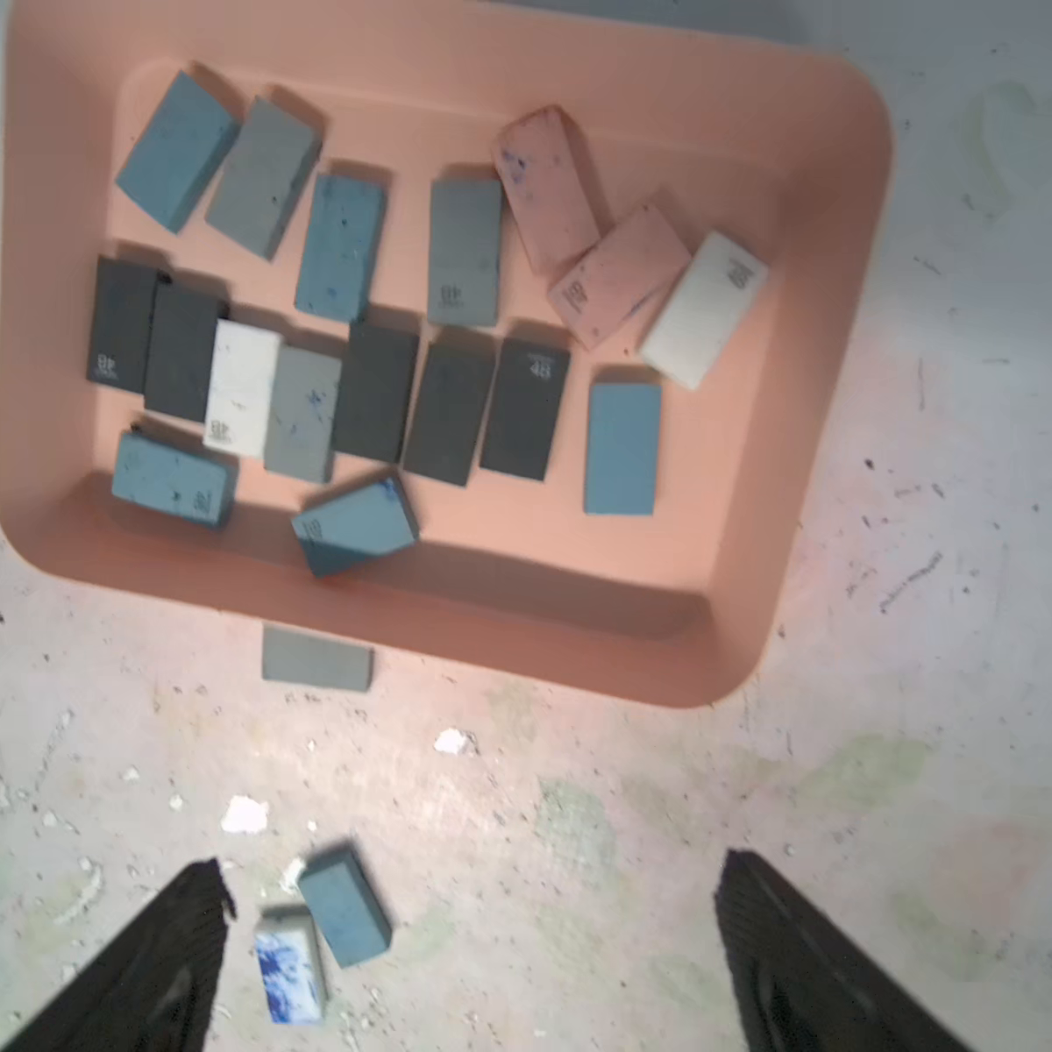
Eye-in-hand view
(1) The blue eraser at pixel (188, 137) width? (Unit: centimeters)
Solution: 3.1 centimeters
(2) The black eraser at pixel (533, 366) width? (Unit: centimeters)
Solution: 2.5 centimeters
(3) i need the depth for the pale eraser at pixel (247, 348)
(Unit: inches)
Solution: 8.8 inches
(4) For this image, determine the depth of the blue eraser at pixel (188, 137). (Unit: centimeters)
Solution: 21.6 centimeters
